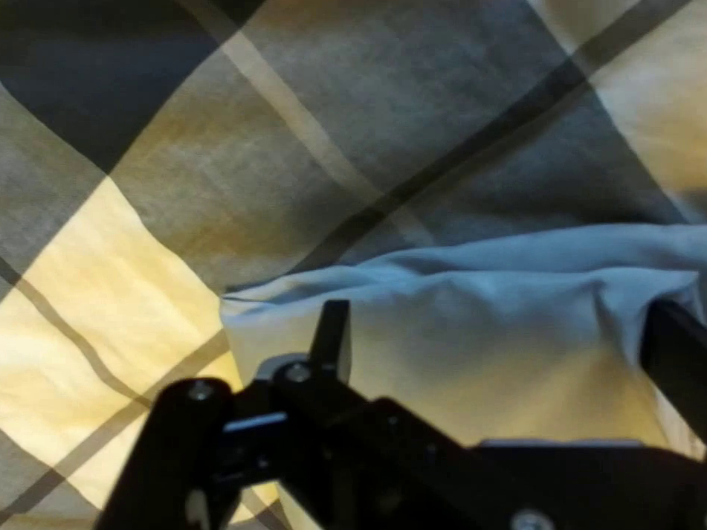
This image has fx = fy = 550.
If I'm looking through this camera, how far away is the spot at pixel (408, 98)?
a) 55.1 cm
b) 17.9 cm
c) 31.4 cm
b
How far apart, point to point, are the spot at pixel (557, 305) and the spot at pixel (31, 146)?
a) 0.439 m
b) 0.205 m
b
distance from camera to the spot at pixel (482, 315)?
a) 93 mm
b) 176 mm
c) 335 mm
b
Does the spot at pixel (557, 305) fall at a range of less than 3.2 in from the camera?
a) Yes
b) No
b
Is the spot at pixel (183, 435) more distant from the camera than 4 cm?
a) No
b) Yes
b
